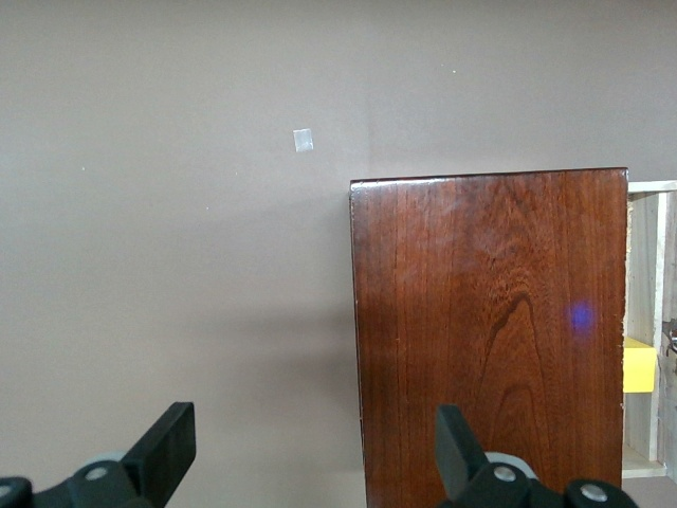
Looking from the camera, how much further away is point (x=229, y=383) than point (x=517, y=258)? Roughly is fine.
~229 millimeters
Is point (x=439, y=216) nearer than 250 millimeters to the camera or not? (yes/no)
No
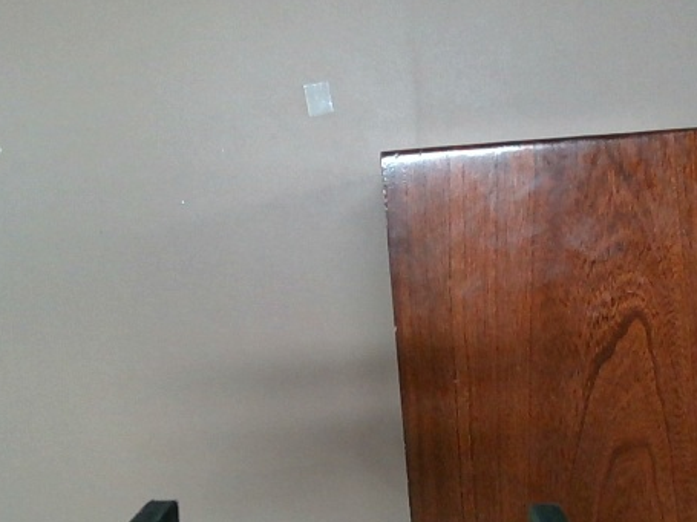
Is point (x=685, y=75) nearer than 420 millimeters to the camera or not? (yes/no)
No
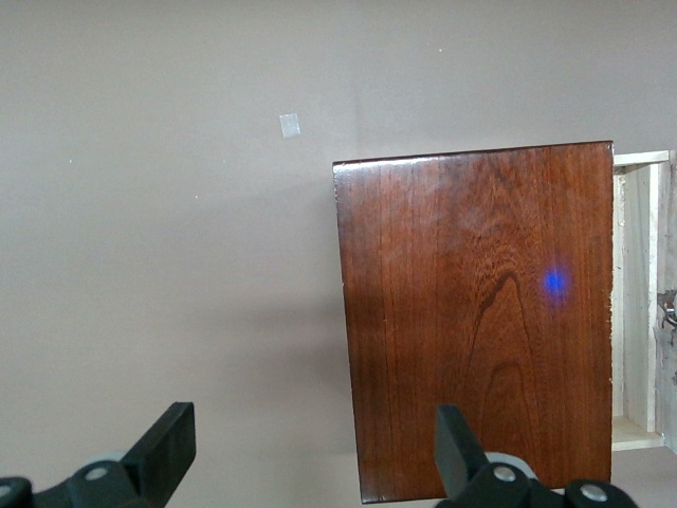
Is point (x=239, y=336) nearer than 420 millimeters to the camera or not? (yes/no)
No
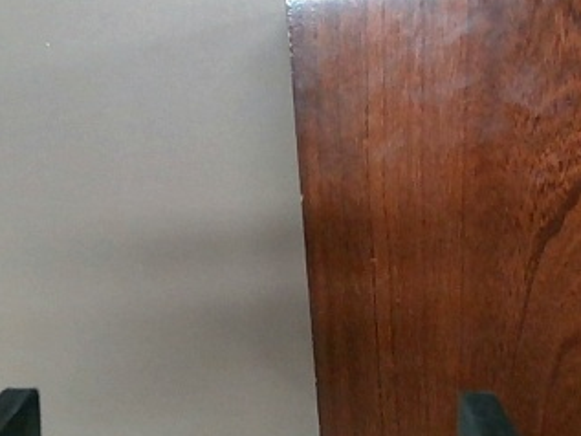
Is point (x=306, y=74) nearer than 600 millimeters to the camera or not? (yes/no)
Yes
